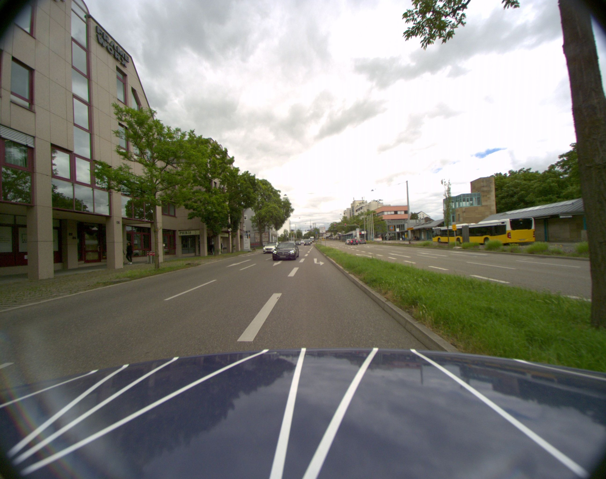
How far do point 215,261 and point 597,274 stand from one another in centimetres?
1962

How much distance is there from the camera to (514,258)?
48.7 feet

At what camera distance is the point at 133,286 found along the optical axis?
8.71 m

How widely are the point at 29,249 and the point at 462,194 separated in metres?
53.3

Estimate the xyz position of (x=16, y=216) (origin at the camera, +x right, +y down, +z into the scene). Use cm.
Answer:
(-1602, -139, 1183)

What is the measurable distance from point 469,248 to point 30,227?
3358 centimetres

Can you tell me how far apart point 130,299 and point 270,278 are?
4.88 metres

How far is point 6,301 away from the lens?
6556 mm

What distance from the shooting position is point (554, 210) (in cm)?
2546

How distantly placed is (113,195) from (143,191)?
4.97m

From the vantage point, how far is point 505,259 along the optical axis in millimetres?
14221

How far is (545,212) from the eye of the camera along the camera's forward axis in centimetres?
2629

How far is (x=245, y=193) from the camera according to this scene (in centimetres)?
2346

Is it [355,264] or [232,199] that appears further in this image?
[232,199]

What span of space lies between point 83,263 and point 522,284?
80.7ft

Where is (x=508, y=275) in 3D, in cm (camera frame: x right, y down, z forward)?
(830, 137, 865)

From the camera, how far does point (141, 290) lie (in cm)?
788

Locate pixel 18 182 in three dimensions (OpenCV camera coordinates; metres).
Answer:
(-12.79, -2.64, 9.54)

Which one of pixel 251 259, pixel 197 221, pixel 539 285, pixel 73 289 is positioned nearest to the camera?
pixel 539 285

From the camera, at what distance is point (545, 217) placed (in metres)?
23.5

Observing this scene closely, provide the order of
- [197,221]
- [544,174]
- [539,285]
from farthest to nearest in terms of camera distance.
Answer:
[544,174] → [197,221] → [539,285]

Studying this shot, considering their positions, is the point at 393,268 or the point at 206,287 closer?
the point at 206,287

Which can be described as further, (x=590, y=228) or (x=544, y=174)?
(x=544, y=174)
